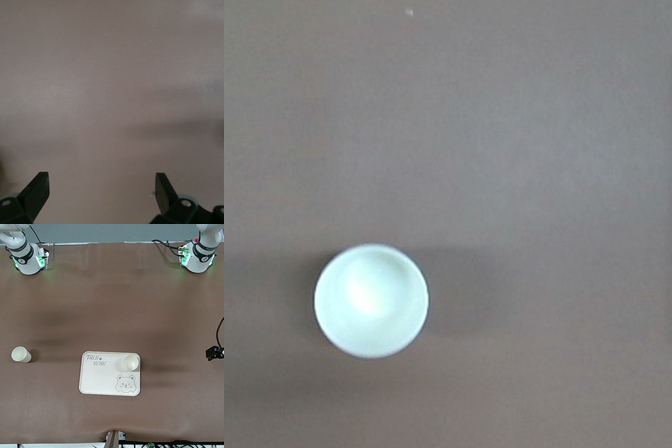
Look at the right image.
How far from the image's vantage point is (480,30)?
0.484m

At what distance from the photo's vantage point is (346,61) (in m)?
0.481

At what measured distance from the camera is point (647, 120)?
49.2 centimetres

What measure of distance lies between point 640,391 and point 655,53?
0.906 feet

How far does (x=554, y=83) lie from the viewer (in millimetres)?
488

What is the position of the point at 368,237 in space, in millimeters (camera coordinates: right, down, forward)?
(-64, 12, 487)

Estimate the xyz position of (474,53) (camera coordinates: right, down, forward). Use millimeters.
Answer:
(21, -133, 485)

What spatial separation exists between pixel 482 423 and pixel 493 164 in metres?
0.215

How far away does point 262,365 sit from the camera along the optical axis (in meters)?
0.487

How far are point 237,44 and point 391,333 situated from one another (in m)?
0.255

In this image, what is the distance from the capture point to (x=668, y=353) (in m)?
0.500

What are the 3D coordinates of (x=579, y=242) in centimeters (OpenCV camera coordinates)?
(10.7, 1.6, 49.3)

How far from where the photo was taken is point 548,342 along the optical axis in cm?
49.5

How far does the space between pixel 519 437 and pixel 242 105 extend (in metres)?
0.352

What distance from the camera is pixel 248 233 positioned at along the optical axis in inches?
19.01

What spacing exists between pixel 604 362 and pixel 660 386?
5.3cm

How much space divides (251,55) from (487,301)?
10.56 inches

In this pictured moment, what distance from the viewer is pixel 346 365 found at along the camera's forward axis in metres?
0.490
